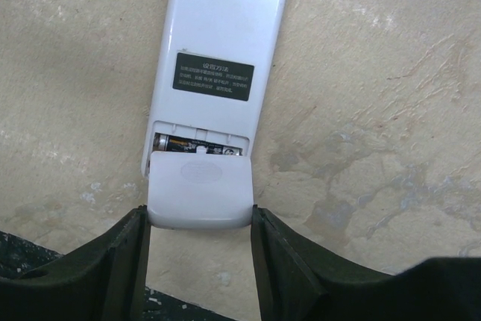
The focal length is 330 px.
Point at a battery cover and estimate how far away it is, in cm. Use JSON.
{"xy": [200, 182], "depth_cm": 14.9}
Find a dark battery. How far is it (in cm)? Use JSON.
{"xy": [170, 143], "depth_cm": 16.3}
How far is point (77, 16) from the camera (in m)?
0.16
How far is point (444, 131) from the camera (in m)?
0.18
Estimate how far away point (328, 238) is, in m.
0.19
